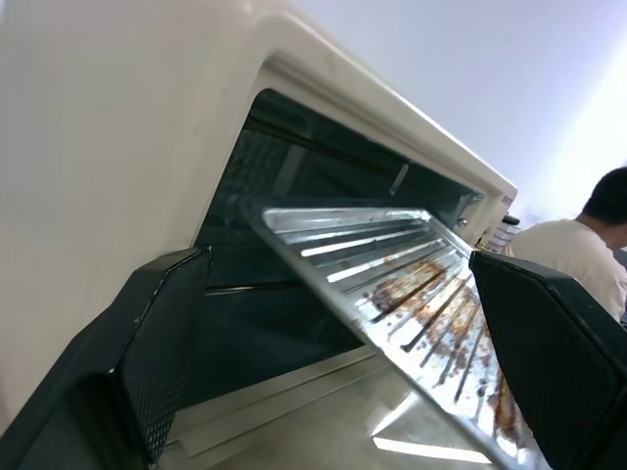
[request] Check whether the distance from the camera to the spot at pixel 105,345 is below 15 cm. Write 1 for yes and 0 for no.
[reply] 1
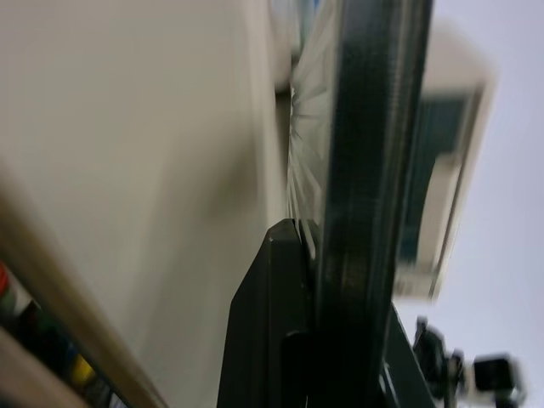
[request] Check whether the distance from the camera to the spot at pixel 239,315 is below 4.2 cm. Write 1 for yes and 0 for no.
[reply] 0
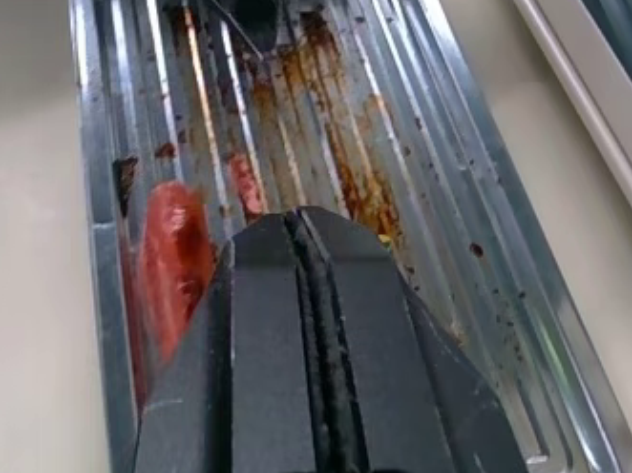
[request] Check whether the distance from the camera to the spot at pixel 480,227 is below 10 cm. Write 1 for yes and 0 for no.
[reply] 0
